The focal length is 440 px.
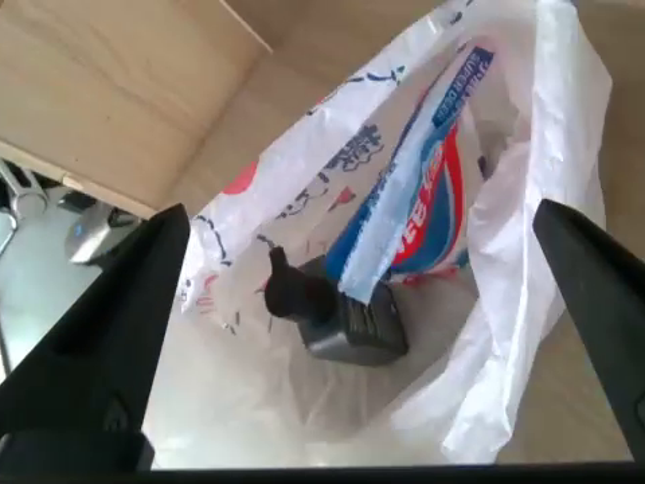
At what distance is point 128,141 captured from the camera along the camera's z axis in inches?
21.83

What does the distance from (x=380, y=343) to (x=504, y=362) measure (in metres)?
0.091

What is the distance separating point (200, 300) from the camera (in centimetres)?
30.4

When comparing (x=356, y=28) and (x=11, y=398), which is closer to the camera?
(x=11, y=398)

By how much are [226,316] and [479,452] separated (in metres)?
0.195

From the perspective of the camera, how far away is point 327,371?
37.4cm

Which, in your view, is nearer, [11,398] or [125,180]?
[11,398]

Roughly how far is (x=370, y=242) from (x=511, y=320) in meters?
0.083

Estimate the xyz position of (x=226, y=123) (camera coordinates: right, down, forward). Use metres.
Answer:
(-0.129, -0.161, 0.594)

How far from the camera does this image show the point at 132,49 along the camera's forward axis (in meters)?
0.494

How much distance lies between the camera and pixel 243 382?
1.113 feet

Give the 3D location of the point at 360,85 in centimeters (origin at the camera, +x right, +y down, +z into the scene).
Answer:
(1.8, -7.3, 20.3)

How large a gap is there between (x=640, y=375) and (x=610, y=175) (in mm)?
282

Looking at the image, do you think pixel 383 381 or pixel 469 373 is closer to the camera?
pixel 469 373

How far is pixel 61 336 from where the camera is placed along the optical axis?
0.077m

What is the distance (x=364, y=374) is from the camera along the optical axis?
35.7cm

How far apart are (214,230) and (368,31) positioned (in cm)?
37.7

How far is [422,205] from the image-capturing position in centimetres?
23.7

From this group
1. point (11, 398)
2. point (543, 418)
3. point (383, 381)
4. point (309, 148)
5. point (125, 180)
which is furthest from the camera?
point (125, 180)

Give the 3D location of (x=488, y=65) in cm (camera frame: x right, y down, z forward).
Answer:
(8.0, -8.5, 20.9)

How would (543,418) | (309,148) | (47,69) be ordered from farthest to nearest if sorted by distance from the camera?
(47,69), (543,418), (309,148)

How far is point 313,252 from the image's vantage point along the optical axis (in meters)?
0.382

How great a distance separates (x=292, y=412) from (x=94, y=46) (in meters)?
0.430
